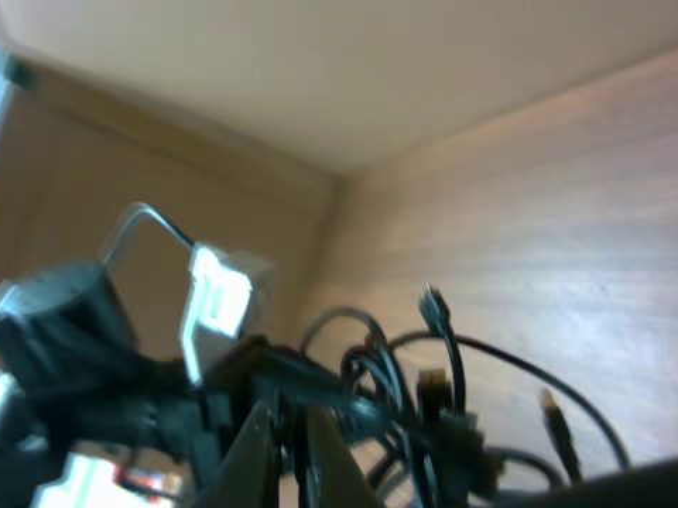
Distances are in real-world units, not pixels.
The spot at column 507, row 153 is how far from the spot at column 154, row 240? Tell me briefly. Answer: About 723 mm apart.
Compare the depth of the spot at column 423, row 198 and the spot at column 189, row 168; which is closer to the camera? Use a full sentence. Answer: The spot at column 423, row 198 is closer to the camera.
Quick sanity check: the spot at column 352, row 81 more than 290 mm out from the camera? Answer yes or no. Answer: Yes.
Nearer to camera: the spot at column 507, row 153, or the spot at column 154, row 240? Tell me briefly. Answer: I'd say the spot at column 507, row 153.
